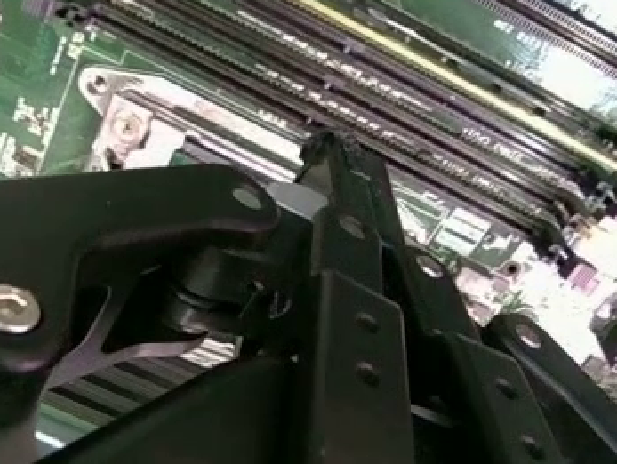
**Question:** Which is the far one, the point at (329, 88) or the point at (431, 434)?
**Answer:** The point at (329, 88).

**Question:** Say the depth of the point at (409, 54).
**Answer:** 177 mm.

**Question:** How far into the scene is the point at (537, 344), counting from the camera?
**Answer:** 123 mm.

